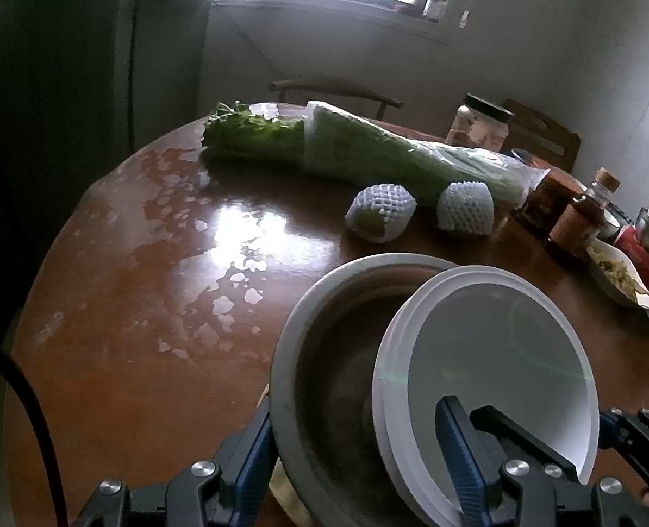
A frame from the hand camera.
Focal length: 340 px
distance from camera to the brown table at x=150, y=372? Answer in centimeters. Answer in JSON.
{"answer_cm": 18.0}
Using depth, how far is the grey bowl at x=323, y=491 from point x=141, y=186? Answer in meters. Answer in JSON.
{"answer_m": 0.361}
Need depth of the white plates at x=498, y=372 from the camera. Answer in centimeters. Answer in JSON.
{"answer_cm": 14.3}
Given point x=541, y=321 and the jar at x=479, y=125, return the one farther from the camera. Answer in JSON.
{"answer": "jar at x=479, y=125"}
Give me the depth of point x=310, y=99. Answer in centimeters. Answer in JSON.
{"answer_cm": 117.7}
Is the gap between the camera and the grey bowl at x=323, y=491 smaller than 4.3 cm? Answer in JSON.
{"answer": false}
